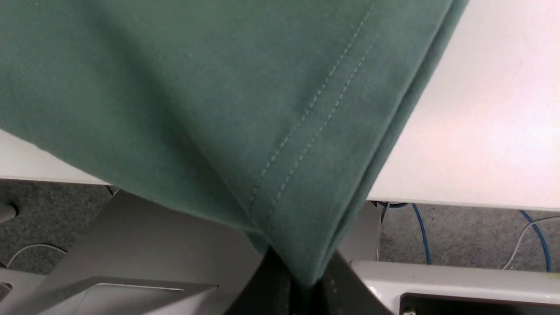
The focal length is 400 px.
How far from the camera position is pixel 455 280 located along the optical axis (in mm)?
223

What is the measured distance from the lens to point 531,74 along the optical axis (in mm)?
188

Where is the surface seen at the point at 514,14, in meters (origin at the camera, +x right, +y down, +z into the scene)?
(0.104, -0.069, 0.183)

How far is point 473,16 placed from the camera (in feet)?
0.61

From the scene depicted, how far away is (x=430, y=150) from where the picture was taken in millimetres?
201

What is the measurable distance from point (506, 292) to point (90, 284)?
44.7 centimetres

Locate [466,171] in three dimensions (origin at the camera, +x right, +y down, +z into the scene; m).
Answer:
(0.089, 0.003, 0.200)

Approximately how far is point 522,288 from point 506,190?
5.2 centimetres

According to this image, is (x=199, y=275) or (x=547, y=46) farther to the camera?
(x=199, y=275)

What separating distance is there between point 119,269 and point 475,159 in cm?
45.2

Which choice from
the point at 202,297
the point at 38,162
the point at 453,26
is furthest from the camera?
the point at 202,297

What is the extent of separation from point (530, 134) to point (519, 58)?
3.7 centimetres

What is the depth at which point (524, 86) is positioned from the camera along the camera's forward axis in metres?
0.19

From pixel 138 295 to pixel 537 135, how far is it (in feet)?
1.43

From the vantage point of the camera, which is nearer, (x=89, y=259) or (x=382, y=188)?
(x=382, y=188)

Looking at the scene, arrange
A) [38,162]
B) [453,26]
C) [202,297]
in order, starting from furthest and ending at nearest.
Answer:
1. [202,297]
2. [38,162]
3. [453,26]

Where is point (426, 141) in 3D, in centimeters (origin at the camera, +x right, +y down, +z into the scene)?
(7.0, -1.2, 20.1)

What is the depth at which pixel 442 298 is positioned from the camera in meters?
0.22

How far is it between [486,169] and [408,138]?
0.04 m

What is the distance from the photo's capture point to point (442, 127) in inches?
7.83

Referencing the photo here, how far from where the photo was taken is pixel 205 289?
45.7 centimetres

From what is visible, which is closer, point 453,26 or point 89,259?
point 453,26

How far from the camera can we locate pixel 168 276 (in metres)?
0.49
